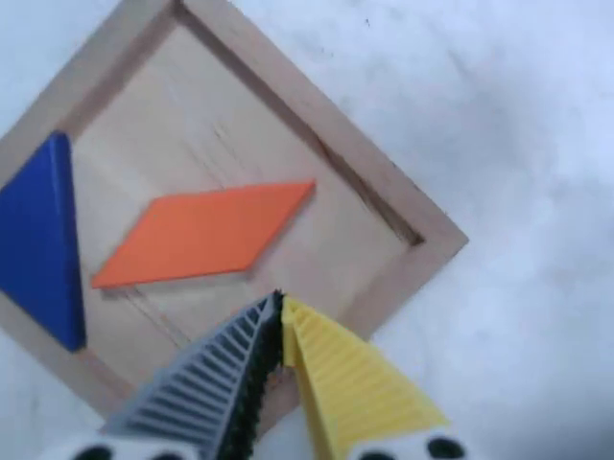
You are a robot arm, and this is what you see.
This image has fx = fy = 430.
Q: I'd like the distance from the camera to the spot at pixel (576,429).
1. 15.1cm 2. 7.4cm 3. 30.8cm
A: 1. 15.1cm
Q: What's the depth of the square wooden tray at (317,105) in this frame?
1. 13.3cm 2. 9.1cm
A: 1. 13.3cm
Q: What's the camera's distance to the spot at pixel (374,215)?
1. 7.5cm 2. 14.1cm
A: 2. 14.1cm
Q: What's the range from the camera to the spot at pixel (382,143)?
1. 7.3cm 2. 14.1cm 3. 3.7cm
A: 2. 14.1cm
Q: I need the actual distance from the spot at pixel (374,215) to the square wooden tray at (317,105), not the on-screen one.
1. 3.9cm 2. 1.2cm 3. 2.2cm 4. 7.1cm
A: 1. 3.9cm
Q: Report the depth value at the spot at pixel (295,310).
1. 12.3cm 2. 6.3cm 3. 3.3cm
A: 1. 12.3cm
